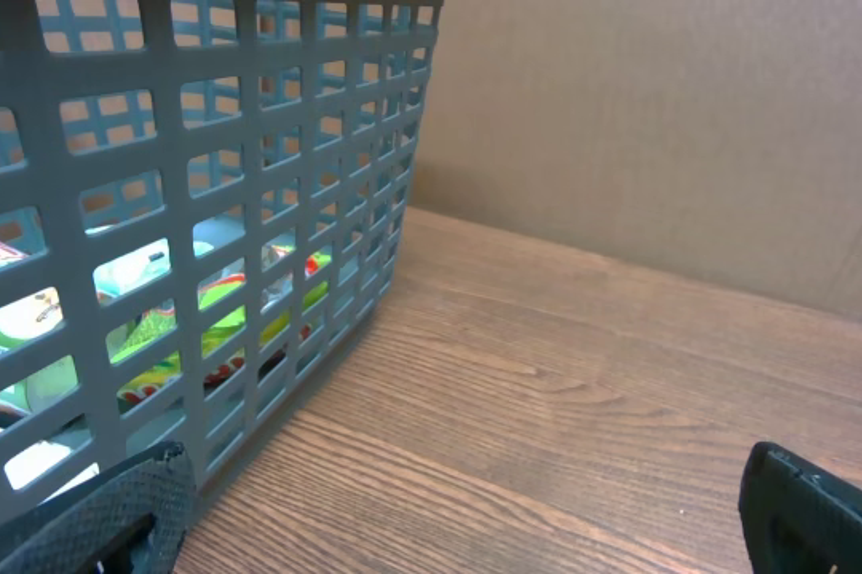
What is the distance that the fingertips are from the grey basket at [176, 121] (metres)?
approx 0.156 metres
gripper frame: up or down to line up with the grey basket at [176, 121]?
up
